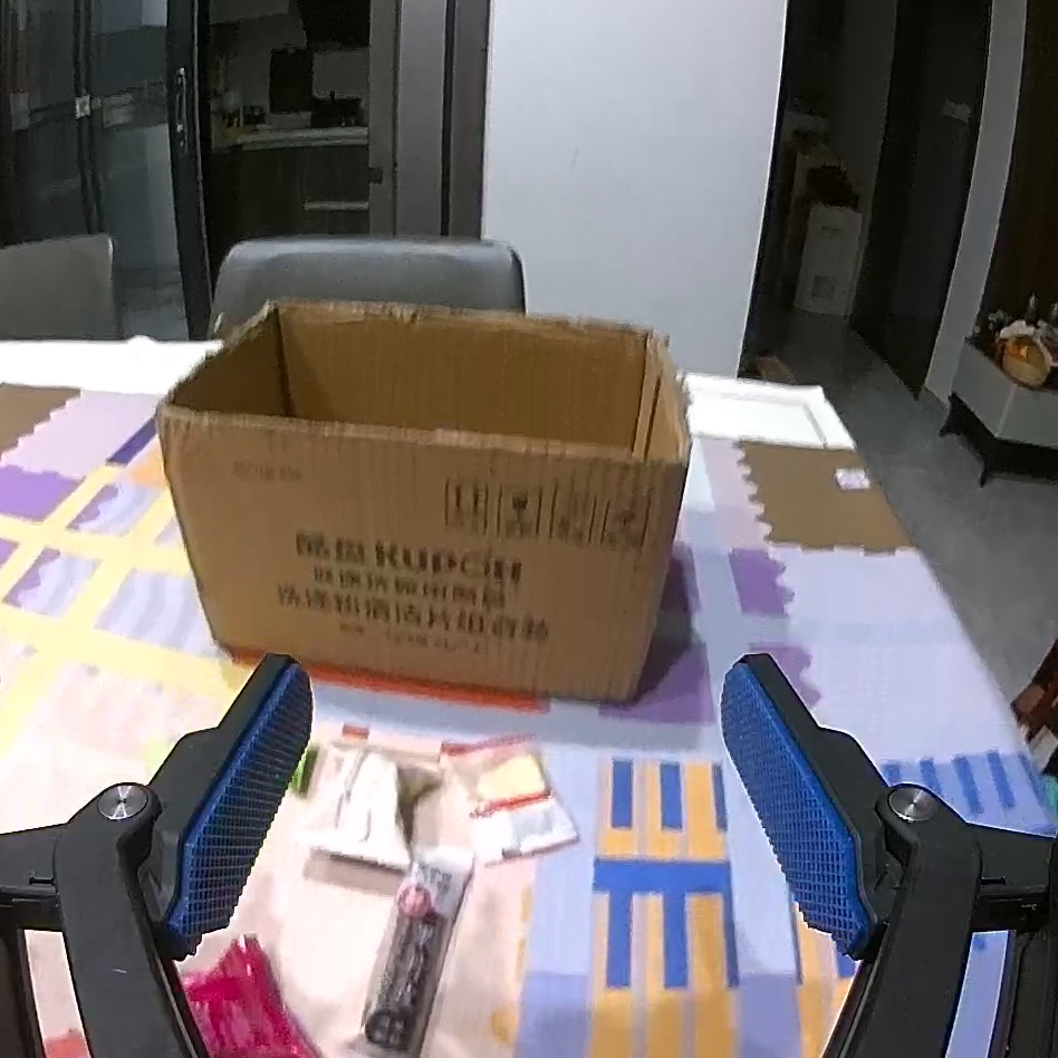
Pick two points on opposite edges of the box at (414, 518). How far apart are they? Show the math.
Real size ≈ 21.0 cm
Edge pixels: (398, 681), (437, 307)
Size in pixels = √((437 - 398)² + (681 - 307)²) = 376 px
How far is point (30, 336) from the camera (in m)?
0.835
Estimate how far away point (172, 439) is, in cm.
27.9
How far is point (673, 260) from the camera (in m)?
1.394
